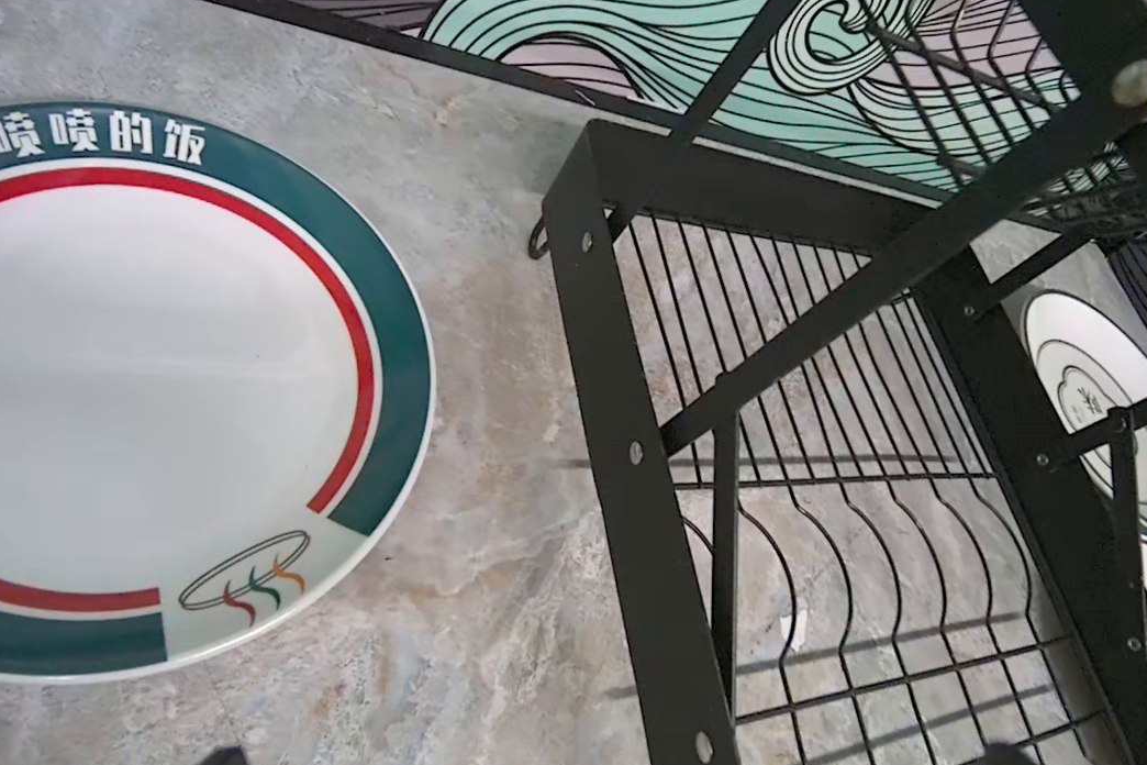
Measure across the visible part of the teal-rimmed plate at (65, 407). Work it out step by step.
True span ≈ 19.0 cm
Opposite edges: (58, 102), (58, 680)
Span in pixels = 680 - 102 = 578 px
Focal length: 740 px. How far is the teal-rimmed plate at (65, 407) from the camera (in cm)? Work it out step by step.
Distance from the camera = focal length × true span / span in pixels = 740 × 19.0 / 578 = 24.3 cm
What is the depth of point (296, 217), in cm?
30.3
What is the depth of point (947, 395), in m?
0.485
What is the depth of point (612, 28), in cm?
47.4
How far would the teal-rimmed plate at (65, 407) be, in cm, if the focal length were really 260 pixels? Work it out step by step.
Distance from the camera = focal length × true span / span in pixels = 260 × 19.0 / 578 = 8.5 cm
